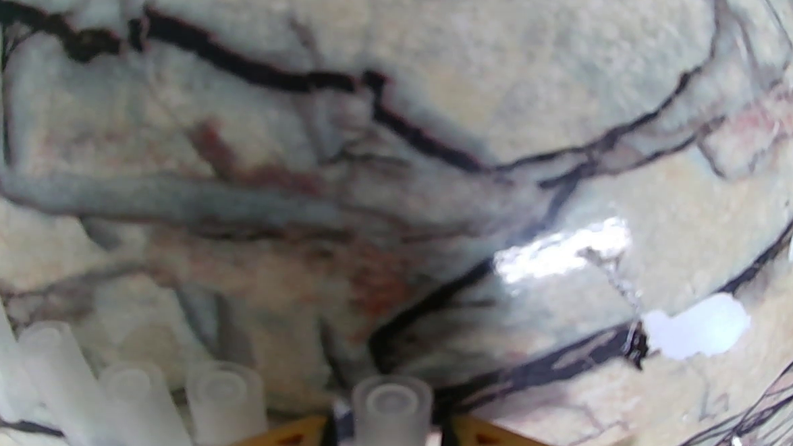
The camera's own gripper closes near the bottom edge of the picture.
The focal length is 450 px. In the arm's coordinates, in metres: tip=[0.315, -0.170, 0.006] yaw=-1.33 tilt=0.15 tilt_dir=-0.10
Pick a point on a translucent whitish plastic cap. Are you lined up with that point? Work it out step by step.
Translucent whitish plastic cap: at (392, 407)
Going straight down, the gripper lands at: (366, 418)
Offset right in the image ≈ 0.005 m
Offset up in the image ≈ 0.010 m
Image right, in the arm's axes = (cos(yaw), sin(yaw)) = (cos(-1.33), sin(-1.33)) = (0.238, -0.971)
Image up, in the arm's axes = (-sin(yaw), cos(yaw)) = (0.971, 0.238)
Move = offset right × image right + offset up × image up = 0.005 × (0.238, -0.971) + 0.010 × (0.971, 0.238) = (0.011, -0.002) m
New position = tip + move = (0.315, -0.170) + (0.011, -0.002) = (0.326, -0.172) m
Distance to move = √(0.011² + (-0.002)²) = 0.011 m
Lined up (within 0.02 m)? 0.011 < 0.02, so yes
